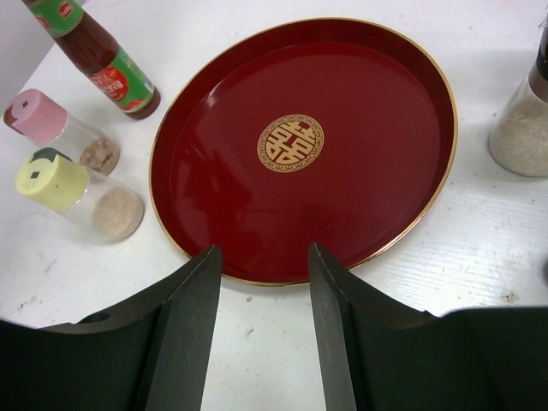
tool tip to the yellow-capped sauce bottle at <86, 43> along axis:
27.0 centimeters.
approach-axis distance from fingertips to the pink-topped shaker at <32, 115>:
20.1 centimeters.
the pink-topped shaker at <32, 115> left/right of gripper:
Left.
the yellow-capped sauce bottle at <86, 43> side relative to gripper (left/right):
Left.
